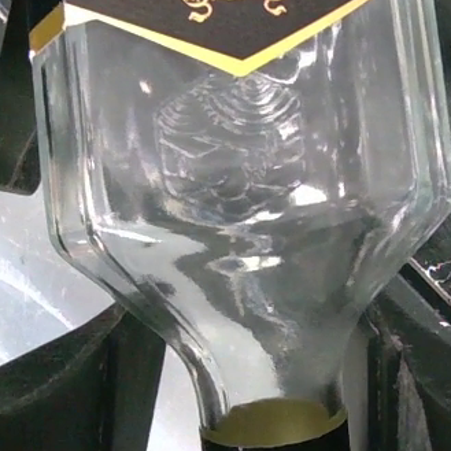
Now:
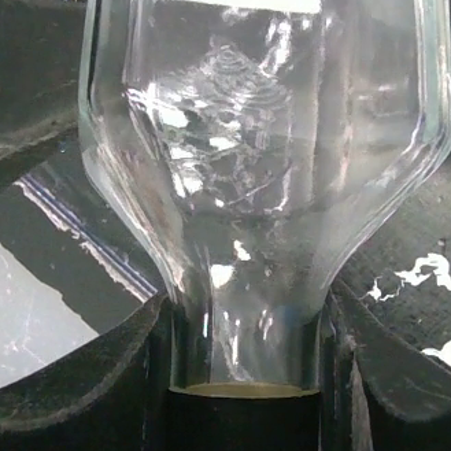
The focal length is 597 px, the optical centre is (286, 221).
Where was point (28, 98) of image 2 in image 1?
moved
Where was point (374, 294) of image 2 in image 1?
out of view
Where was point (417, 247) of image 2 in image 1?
out of view
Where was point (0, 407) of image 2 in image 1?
on the gripper
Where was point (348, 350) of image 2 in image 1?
on the gripper
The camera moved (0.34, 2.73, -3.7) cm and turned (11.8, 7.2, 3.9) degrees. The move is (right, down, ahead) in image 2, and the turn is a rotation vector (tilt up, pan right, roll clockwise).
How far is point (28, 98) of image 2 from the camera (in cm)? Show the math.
In image 1: it moved, so can't triangulate
Depth by eye ≈ 14.9 cm
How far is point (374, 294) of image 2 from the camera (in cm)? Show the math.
In image 1: out of view, so can't triangulate
Depth by eye ≈ 27.6 cm
